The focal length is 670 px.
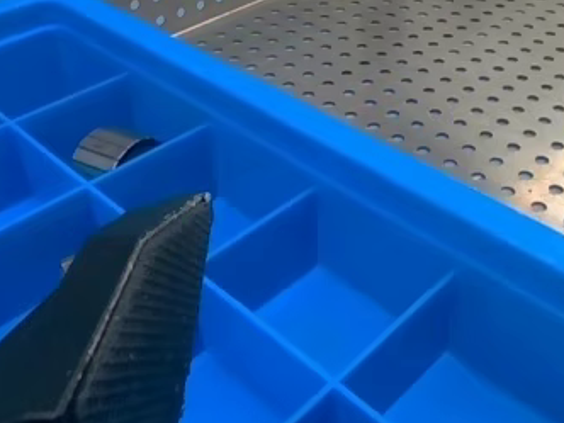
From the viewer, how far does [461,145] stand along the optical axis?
1.010ft

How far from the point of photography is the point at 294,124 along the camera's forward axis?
0.23m

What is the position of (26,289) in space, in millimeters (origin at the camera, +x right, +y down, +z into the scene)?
(-84, 26, 233)

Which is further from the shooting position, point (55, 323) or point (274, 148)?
point (274, 148)

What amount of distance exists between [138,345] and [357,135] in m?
0.15

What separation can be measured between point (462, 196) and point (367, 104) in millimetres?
162

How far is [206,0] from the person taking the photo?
1.424 ft

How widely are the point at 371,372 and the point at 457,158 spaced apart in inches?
5.78

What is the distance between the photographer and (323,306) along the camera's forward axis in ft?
0.77

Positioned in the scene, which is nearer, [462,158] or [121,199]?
[121,199]

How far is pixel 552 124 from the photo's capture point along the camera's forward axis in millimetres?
320

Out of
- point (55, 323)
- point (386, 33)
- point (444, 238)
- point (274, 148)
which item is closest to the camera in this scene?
point (55, 323)

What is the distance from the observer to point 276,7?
44.8 cm

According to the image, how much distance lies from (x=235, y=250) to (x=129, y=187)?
0.06 meters

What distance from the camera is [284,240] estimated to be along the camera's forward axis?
8.91 inches

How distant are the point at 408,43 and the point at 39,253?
251 mm

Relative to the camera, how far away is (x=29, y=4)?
30.4 cm

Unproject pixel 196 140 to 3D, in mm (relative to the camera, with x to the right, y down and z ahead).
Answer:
(-32, -27, 258)

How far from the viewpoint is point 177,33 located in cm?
42.8

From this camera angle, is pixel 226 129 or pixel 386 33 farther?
pixel 386 33

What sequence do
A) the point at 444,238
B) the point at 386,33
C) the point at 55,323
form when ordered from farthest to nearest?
the point at 386,33, the point at 444,238, the point at 55,323

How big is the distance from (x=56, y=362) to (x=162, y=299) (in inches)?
0.73

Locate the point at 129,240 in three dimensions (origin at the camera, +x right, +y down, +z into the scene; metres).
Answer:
(-0.018, 0.003, 0.083)
